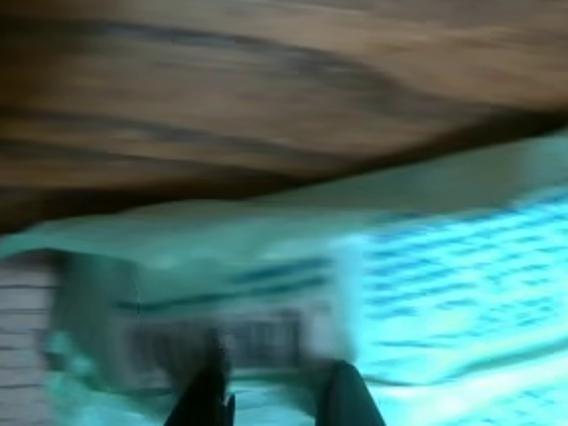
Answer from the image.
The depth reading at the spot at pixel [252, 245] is 9.1 centimetres.
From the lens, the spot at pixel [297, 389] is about 9.7 centimetres away.
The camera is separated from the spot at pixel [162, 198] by 9.6 centimetres.
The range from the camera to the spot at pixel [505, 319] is 10.6 centimetres.
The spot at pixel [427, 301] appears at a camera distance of 10.0 centimetres.
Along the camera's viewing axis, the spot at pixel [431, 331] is 10.2 centimetres out.
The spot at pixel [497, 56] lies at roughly 10.6 centimetres from the camera.
